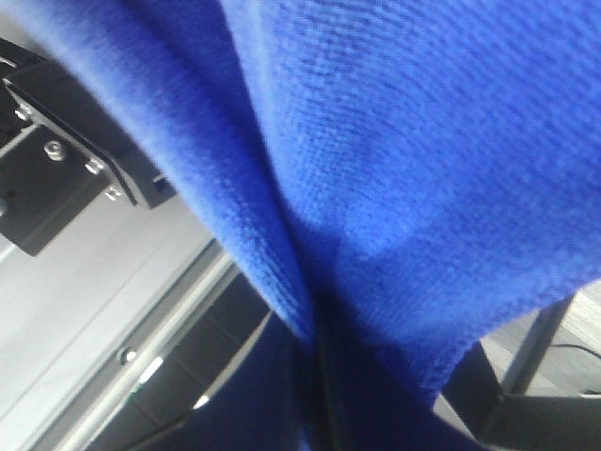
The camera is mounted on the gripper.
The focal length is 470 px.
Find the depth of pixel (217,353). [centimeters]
33.7 centimeters

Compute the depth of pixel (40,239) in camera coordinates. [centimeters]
25.8 centimeters

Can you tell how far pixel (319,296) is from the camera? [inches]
4.5 inches

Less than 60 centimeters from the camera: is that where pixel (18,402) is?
yes

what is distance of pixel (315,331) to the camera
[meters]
0.099 meters

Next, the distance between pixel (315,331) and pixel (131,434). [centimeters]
26.1 centimeters

